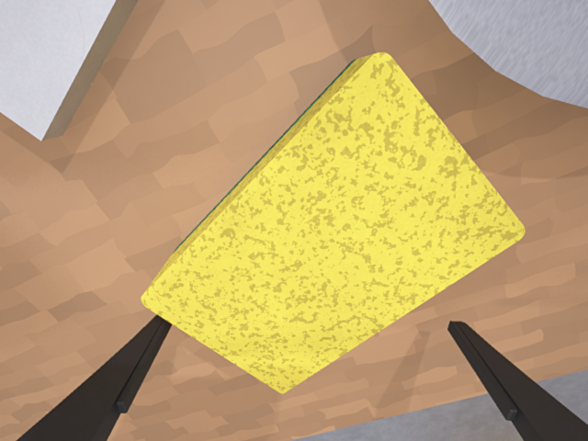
- Find the distance between the spot at (214, 417) and the camera.
- About 16.6 centimeters
- the sponge at pixel (334, 231) further than 15 centimeters from cam
- No
- Compared with the spot at (19, 215), is the spot at (170, 393) closer to the camera?
- No
- distance camera the spot at (567, 201)
- About 10.6 centimeters
- How far back from the lens is the spot at (409, 314)?
- About 13.1 centimeters
